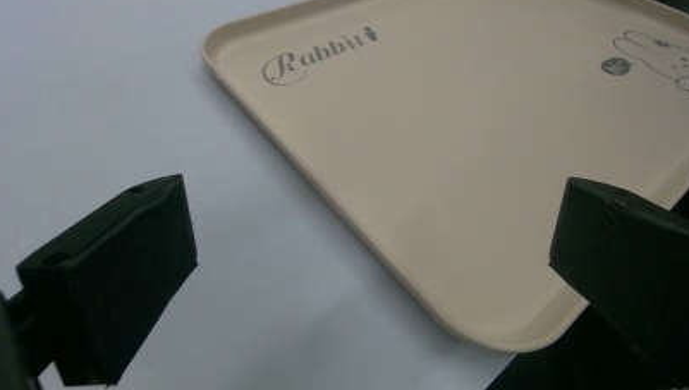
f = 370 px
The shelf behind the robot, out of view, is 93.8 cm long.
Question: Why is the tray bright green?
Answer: It isn't green; it's beige.

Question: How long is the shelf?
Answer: The shelf is 93.8 cm long.

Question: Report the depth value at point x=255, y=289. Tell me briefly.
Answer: In camera coordinates, point x=255, y=289 has a depth of 15.8 cm.

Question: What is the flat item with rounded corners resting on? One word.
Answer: Table

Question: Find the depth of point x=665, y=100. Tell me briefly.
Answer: The camera is separated from point x=665, y=100 by 26.3 cm.

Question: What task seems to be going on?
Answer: The gripper seems to be open and positioned near a tray, perhaps to grasp it or place something on it.

